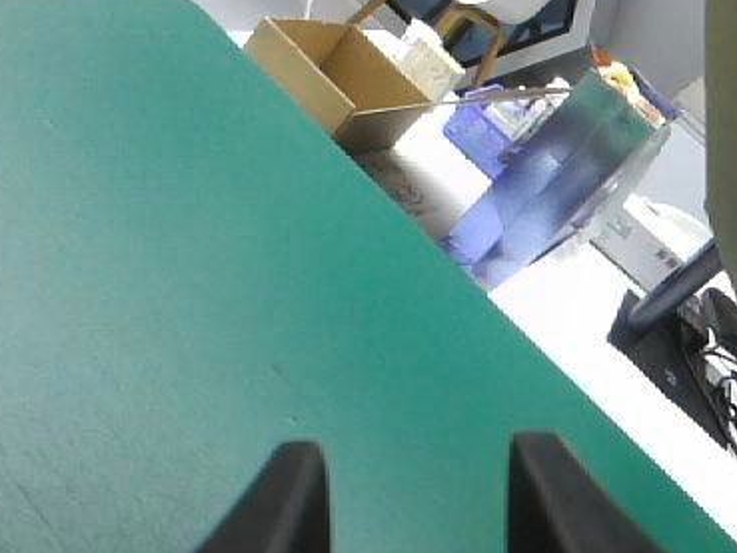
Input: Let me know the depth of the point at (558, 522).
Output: 9.3 centimeters
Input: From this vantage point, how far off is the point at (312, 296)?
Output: 68.1 centimeters
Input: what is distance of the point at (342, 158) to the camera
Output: 88.8 centimeters
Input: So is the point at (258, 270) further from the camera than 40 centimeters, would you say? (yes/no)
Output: yes
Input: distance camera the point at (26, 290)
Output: 51.6 centimeters
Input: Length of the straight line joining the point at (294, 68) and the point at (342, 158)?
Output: 49.2 centimeters
